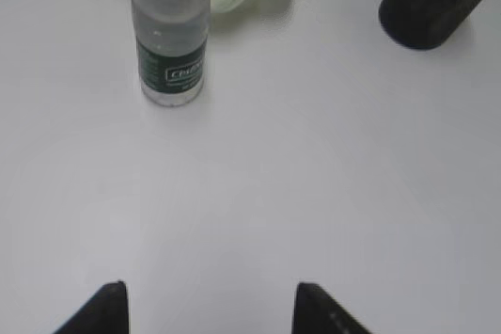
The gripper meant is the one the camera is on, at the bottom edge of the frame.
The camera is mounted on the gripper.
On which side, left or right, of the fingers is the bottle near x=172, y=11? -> I'd say left.
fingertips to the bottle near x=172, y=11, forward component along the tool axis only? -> About 10.0 inches along the axis.
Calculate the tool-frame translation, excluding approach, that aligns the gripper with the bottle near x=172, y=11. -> Move the gripper 1.0 inches to the left and 3.0 inches up.
